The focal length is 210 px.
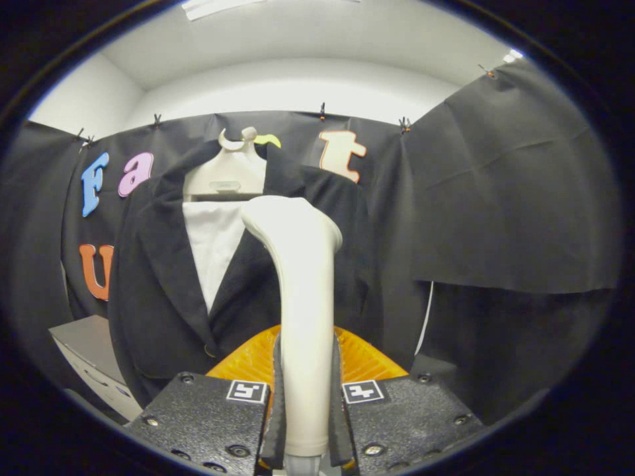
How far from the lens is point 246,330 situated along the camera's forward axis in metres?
0.220

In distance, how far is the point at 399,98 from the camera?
851mm

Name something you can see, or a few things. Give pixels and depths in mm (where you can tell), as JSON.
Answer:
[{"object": "white garment steamer", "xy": [304, 297], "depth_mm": 110}, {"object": "grey cabinet", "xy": [89, 357]}, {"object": "white shirt", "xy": [213, 244], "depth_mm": 238}, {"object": "dark jacket", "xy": [165, 277], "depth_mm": 207}, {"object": "thin white cord", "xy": [425, 318]}, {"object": "white hanger", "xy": [230, 173]}]

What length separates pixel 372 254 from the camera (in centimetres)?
27.0

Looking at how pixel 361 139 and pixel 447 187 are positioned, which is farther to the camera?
pixel 361 139

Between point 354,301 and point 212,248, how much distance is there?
0.619 ft

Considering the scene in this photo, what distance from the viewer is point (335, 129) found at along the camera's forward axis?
786 mm

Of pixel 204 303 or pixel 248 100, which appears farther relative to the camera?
pixel 248 100

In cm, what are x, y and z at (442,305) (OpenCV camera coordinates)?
(47.3, 28.5, 66.0)

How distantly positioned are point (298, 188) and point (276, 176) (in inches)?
1.41

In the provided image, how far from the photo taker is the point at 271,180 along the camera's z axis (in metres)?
0.263

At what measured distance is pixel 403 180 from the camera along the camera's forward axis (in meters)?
0.812

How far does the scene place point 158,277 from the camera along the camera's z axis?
0.670 ft

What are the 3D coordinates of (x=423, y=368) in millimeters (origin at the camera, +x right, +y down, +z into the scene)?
(449, 621, 638)

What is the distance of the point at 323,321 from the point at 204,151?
13.01 inches

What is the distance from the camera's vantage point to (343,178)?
288mm

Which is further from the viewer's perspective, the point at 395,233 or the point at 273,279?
the point at 395,233

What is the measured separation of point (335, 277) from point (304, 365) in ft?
0.567
